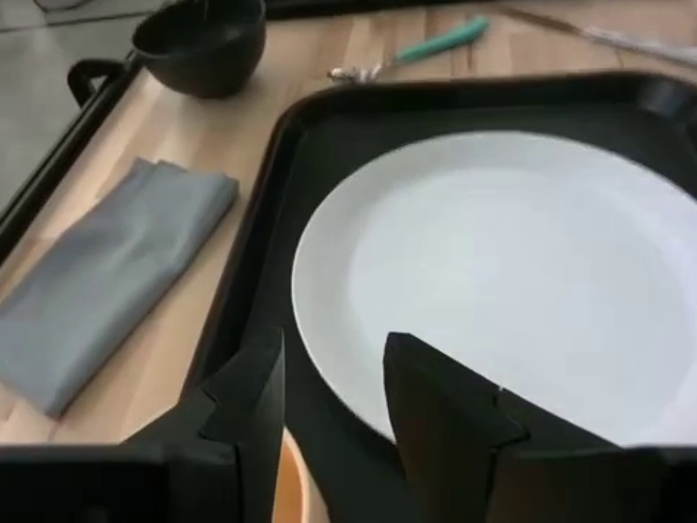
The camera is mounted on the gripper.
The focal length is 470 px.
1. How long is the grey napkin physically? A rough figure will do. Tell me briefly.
At its longest, the grey napkin measures roughly 223 mm.
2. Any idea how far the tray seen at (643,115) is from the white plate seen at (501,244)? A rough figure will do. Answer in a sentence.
The tray seen at (643,115) and the white plate seen at (501,244) are 190 mm apart.
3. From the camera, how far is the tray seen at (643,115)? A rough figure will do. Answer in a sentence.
The distance between the camera and the tray seen at (643,115) comes out to 386 mm.
